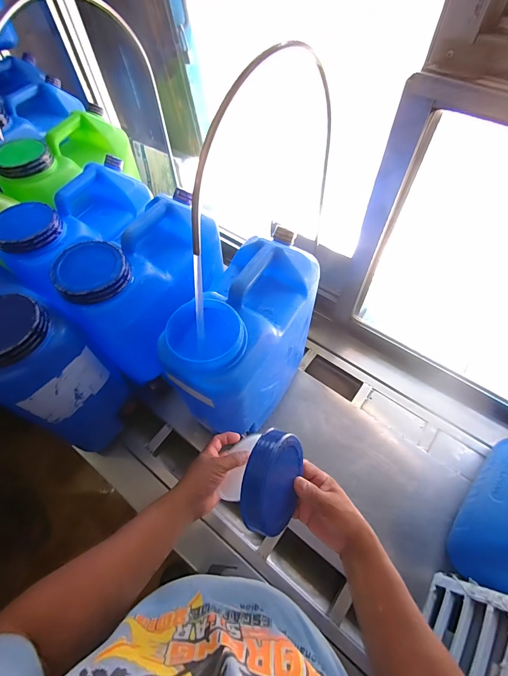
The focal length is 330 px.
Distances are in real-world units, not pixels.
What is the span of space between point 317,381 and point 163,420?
0.42 m

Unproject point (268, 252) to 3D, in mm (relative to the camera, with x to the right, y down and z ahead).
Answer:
(24, -142, 541)

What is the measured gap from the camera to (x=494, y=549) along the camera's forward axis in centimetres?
55.4

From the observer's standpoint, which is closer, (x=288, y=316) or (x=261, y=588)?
(x=261, y=588)

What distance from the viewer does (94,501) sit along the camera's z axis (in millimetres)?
1439

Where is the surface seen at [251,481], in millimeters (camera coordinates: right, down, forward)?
(-3, 159, 360)

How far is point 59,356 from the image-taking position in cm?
52.1

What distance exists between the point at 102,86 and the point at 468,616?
159.0 centimetres

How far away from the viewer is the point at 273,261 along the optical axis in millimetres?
552

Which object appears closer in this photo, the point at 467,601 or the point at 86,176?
the point at 467,601

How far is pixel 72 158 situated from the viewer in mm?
851

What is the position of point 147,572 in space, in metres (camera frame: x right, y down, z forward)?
(-0.131, 0.290, 0.402)

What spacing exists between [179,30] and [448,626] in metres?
1.83

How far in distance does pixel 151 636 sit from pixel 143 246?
22.19 inches

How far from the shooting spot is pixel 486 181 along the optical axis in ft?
3.08

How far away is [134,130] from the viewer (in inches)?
65.27

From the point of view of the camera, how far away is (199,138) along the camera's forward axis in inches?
56.88

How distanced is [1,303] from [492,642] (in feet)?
2.85

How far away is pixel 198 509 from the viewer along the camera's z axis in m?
0.46

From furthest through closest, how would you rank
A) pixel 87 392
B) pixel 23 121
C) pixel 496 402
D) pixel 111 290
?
pixel 23 121 > pixel 496 402 > pixel 87 392 > pixel 111 290

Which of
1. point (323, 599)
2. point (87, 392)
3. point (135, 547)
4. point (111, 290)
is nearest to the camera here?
point (135, 547)

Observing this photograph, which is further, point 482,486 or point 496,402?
point 496,402

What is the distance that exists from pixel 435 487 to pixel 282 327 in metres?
0.55
